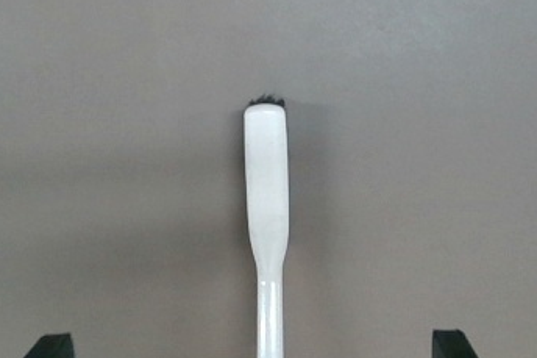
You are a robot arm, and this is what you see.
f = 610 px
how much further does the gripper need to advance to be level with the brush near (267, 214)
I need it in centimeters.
The remaining forward travel before the fingers are even with the brush near (267, 214) is 38.8 centimeters.
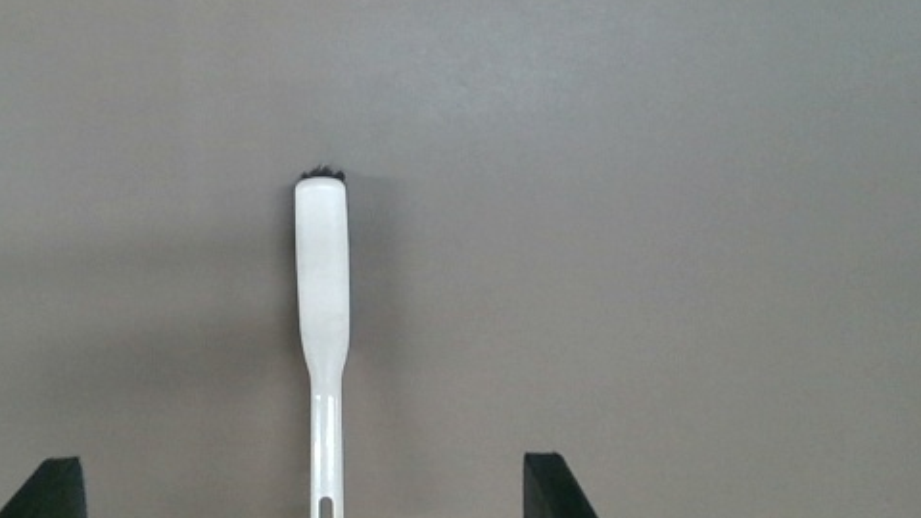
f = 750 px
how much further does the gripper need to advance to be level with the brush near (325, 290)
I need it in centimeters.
The remaining forward travel before the fingers are even with the brush near (325, 290) is 38.9 centimeters.
